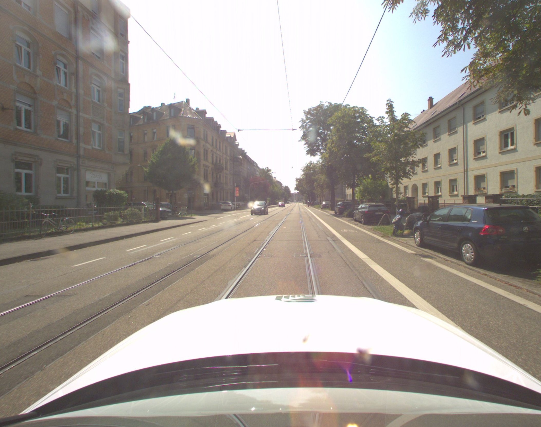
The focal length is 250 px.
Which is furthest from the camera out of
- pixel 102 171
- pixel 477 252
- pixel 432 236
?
pixel 102 171

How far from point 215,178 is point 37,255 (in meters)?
44.0

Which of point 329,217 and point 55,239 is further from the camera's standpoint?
point 329,217

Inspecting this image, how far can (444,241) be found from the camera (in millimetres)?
6795

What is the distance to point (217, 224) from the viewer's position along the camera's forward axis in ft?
58.6

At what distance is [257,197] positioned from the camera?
73361 millimetres

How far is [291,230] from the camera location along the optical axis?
13.3 m

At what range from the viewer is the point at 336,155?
75.9 ft

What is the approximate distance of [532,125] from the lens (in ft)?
47.0

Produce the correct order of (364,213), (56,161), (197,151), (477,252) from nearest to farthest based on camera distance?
(477,252) → (364,213) → (56,161) → (197,151)

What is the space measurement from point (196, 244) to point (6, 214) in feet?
24.9

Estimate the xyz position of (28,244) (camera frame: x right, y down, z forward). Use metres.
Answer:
(-8.60, 1.07, 9.85)

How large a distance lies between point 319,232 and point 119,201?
15484mm

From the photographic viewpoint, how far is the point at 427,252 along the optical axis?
769cm

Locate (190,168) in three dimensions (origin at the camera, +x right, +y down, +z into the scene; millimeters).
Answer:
(-8869, -5030, 28701)

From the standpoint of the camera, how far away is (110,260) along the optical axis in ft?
24.5

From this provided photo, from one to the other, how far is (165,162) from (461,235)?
27.5 meters

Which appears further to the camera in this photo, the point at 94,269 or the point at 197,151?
the point at 197,151

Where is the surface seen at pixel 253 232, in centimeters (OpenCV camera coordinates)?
(-81, 91, 1286)

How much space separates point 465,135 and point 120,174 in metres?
31.6

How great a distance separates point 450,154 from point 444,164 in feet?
4.47

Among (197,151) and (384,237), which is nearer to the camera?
(384,237)

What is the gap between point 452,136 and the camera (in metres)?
22.6
